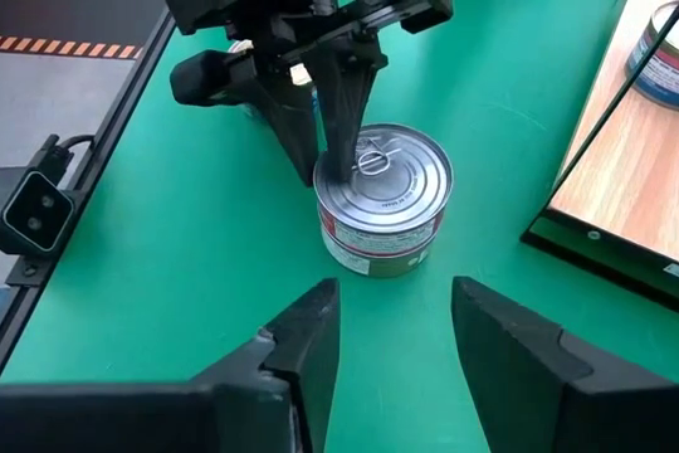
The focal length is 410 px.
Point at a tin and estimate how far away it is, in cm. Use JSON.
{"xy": [380, 209], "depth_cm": 24.0}
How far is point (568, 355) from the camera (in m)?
0.064
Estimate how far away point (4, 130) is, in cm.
170.4
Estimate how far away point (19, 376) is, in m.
0.248
